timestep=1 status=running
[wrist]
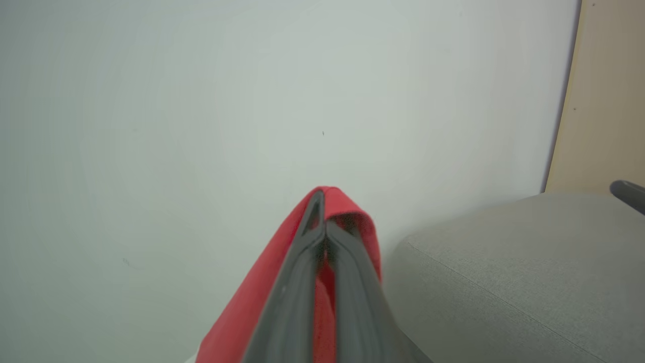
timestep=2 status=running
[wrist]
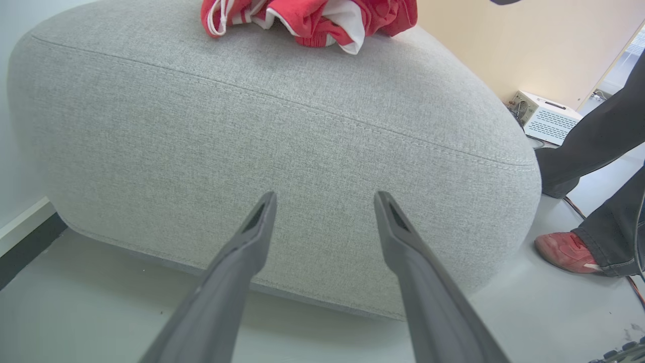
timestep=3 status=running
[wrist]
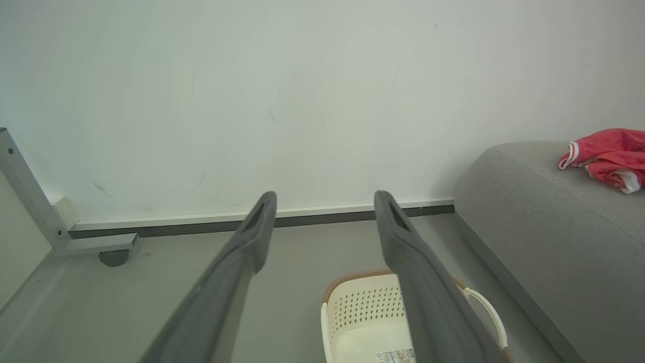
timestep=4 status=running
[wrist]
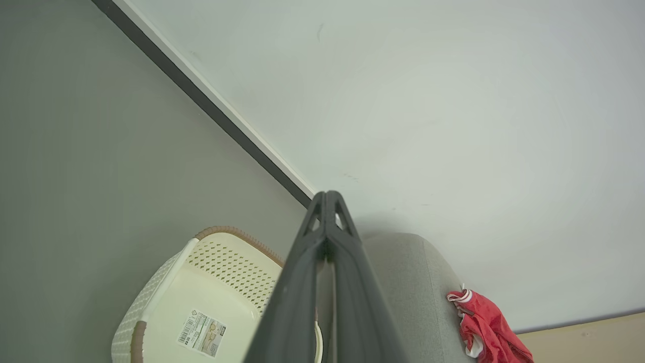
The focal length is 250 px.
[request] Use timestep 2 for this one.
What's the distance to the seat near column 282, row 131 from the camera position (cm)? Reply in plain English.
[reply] The seat near column 282, row 131 appears at a camera distance of 18.9 centimeters.
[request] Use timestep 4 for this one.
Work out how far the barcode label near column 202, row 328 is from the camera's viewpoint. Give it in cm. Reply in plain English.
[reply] The barcode label near column 202, row 328 has a depth from the camera of 43.3 centimeters.
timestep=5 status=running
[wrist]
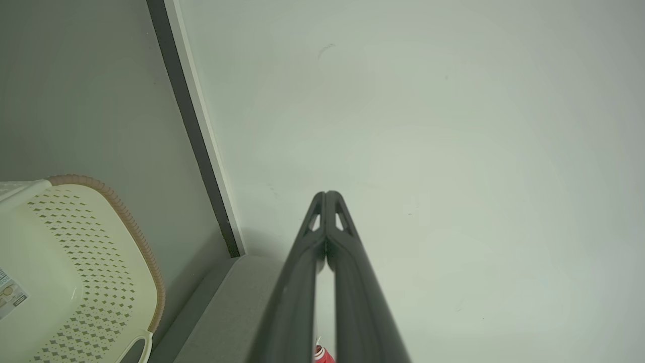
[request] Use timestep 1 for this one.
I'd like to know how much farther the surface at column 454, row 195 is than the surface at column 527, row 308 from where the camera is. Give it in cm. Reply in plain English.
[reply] From the camera, the surface at column 454, row 195 is more distant than the surface at column 527, row 308 by 44.6 centimeters.
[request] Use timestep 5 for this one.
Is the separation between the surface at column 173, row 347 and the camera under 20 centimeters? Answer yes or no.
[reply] No.
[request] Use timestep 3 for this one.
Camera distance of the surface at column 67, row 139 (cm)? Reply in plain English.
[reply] The scene depth at the surface at column 67, row 139 is 53.4 centimeters.
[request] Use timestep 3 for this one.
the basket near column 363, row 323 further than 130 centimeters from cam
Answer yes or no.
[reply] No.
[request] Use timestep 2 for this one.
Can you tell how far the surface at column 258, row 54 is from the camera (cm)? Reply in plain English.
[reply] The surface at column 258, row 54 lies at roughly 19.8 centimeters from the camera.
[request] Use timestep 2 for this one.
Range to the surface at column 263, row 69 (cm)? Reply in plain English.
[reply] The surface at column 263, row 69 appears at a camera distance of 19.2 centimeters.
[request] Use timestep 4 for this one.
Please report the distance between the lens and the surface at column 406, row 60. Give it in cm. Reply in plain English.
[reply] The camera sees the surface at column 406, row 60 at a depth of 48.3 centimeters.
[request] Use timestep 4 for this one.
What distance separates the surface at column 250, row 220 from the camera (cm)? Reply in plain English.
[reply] Measured from the camera, the surface at column 250, row 220 is 60.4 centimeters away.
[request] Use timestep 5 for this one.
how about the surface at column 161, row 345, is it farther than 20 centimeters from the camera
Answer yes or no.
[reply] Yes.
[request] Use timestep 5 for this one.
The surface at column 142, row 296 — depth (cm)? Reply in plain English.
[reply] The surface at column 142, row 296 has a depth from the camera of 39.0 centimeters.
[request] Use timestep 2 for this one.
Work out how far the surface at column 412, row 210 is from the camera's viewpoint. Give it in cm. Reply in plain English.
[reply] The z-distance from the camera to the surface at column 412, row 210 is 20.5 centimeters.
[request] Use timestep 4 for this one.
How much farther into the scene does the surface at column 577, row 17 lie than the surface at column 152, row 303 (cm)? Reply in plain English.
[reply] Taking the surface at column 152, row 303 as the reference, the surface at column 577, row 17 is farther away by 13.5 centimeters.
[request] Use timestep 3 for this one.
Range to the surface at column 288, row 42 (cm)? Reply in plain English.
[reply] Looking through the camera, the surface at column 288, row 42 is about 52.7 centimeters away.
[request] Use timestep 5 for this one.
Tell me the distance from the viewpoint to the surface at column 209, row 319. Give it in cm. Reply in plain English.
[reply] Measured from the camera, the surface at column 209, row 319 is 53.8 centimeters away.
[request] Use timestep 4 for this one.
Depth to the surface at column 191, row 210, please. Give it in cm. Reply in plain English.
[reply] Judging by eye, the surface at column 191, row 210 is 49.2 centimeters from the camera.
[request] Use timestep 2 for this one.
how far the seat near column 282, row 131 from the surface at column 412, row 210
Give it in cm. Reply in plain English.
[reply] The distance from the seat near column 282, row 131 to the surface at column 412, row 210 is 12.3 centimeters.
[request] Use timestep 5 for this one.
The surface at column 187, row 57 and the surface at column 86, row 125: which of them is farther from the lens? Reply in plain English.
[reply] Between the surface at column 187, row 57 and the surface at column 86, row 125, the more distant from the lens is the surface at column 187, row 57.
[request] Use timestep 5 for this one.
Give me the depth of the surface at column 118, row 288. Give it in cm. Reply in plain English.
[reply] The surface at column 118, row 288 sits 38.8 centimeters from the camera.
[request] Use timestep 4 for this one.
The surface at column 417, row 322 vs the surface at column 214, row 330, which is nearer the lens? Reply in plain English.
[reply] Comparing the surface at column 417, row 322 and the surface at column 214, row 330, the smaller distance from the camera belongs to the surface at column 214, row 330.
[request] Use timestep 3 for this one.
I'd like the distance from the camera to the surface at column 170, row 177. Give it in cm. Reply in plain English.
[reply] The range from the camera to the surface at column 170, row 177 is 62.7 centimeters.
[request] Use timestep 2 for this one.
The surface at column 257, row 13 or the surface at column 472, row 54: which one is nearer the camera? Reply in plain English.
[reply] Between the surface at column 257, row 13 and the surface at column 472, row 54, the one that comes first in depth is the surface at column 257, row 13.
